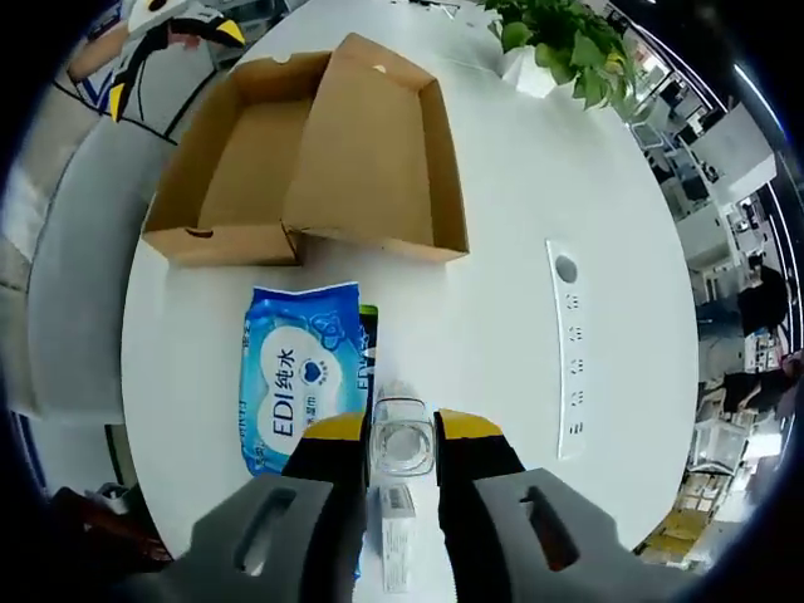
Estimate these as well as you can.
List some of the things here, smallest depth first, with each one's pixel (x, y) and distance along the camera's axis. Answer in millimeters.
- blue wet wipes pack: [302, 354]; 203 mm
- open brown cardboard box: [352, 142]; 224 mm
- white power strip: [567, 278]; 302 mm

